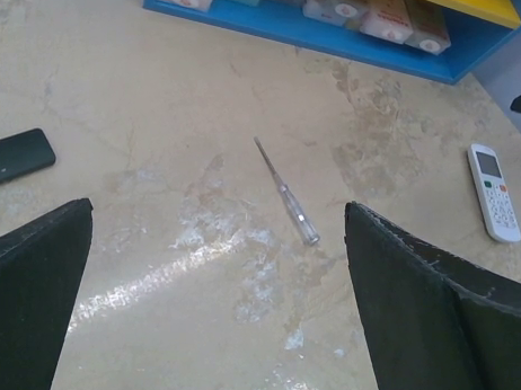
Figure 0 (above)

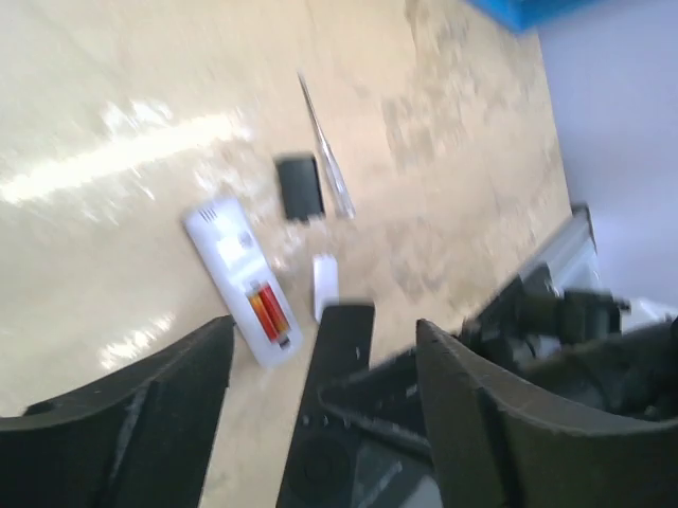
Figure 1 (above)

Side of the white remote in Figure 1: left.
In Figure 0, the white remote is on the right.
